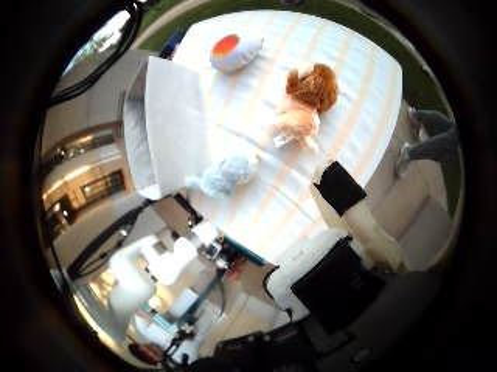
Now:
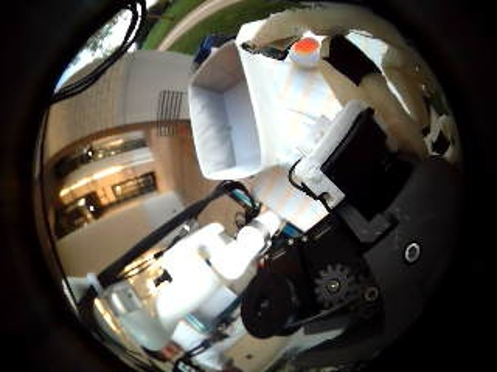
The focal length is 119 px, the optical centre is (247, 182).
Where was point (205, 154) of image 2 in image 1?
[138, 168]
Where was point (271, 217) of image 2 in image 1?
[208, 229]
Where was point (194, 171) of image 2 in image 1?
hidden
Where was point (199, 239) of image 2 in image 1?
[137, 247]
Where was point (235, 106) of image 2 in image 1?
hidden
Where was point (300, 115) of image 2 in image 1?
[219, 128]
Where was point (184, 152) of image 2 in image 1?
hidden
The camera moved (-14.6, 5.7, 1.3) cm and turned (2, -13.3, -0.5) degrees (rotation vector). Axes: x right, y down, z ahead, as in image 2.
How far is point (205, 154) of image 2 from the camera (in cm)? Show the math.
In image 1: (138, 168)
Lens distortion: too large to triangulate
Depth by eye ≈ 37.0 cm
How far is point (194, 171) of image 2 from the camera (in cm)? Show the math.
In image 1: hidden, so can't triangulate
Depth by eye ≈ 236.6 cm
